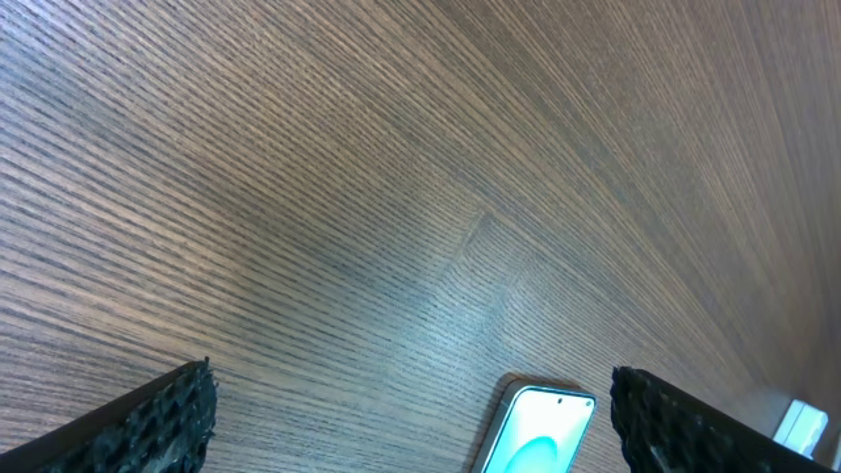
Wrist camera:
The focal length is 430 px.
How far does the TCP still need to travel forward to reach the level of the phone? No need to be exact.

8 cm

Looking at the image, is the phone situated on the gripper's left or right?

right

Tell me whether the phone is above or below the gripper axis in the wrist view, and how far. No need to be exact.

down: 10 cm

